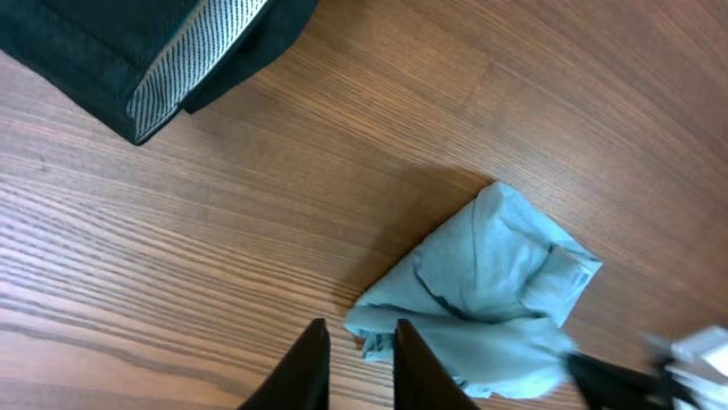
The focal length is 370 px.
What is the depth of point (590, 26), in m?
0.315
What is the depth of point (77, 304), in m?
0.270
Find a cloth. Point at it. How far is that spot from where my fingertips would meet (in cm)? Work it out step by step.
Where the fingertips would meet: at (361, 337), depth ≈ 9.5 cm
Cloth: at (486, 285), depth ≈ 30.8 cm
Ahead = object depth − fingertip depth = 30.8 − 9.5 = 21.3 cm
Right of the fingertips ≈ 10.2 cm
Down from the fingertips ≈ 3.2 cm
Total distance = √(ahead² + right² + down²) = √(21.3² + 10.2² + 3.2²) = 23.8 cm
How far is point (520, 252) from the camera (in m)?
0.324
